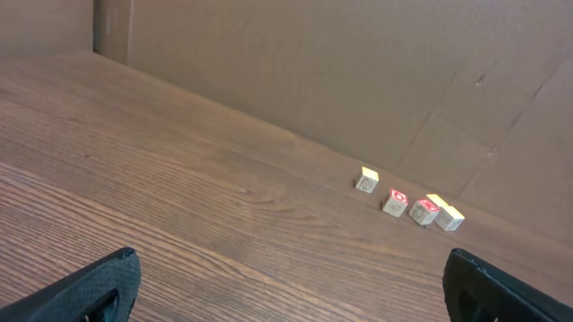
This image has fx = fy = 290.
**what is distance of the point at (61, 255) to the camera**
24.3 cm

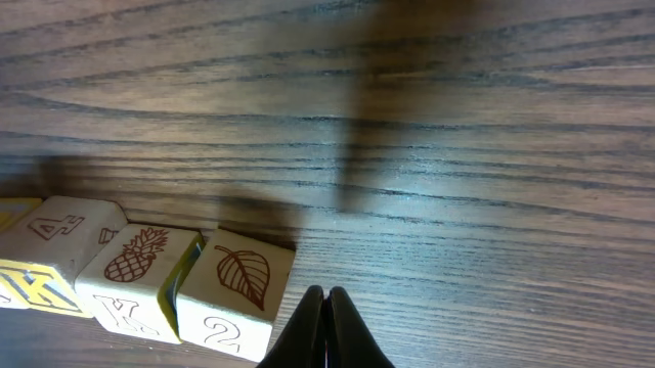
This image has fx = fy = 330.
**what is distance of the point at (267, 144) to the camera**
9.5 cm

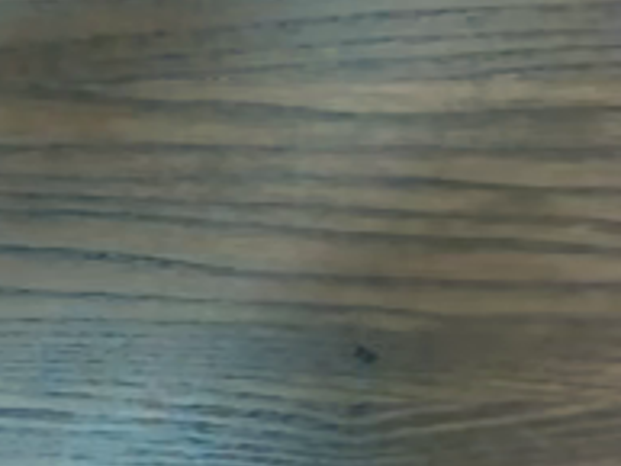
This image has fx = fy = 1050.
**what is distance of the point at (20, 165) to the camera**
21.7 cm

